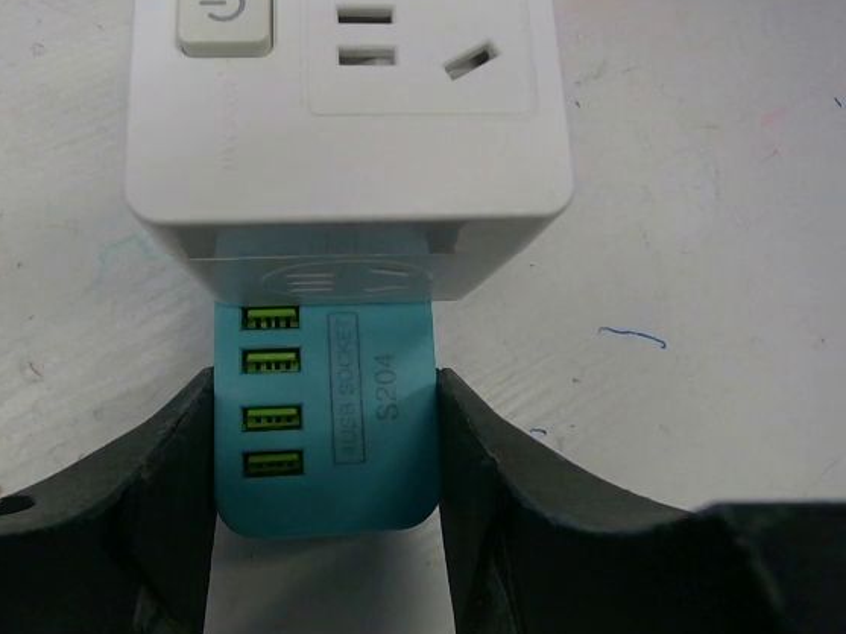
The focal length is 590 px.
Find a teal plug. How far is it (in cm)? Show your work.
Location: (330, 362)
Edges: (215, 421), (436, 417)
Span in pixels = √((436 − 215)² + (421 − 417)²) = 221 px
Physical span ≈ 4.7 cm
Distance from the camera = focal length × physical span / span in pixels = 590 × 4.7 / 221 = 12.5 cm
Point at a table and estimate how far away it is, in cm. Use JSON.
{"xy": [725, 218], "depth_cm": 20.2}
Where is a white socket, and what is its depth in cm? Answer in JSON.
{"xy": [345, 81], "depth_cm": 7.8}
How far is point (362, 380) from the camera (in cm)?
12.8
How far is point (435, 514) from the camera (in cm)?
15.9
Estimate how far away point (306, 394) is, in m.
0.13
